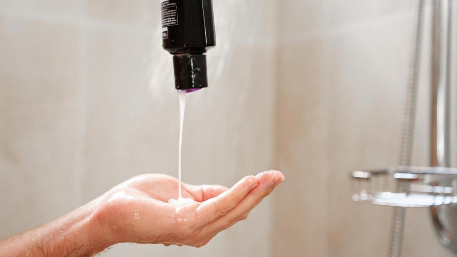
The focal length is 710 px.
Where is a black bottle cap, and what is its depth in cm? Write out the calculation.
Pixel: (190, 71)
Edge pixels: (187, 53), (192, 89)
Apparent span = sqrt((192 - 187)**2 + (89 - 53)**2) = 36 px
Physical span ~ 3.3 cm
Distance from the camera = focal length * physical span / apparent span = 710 * 3.3 / 36 = 65.1 cm
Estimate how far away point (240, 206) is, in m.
0.666
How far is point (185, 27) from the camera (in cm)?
63.8
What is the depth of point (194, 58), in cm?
65.2
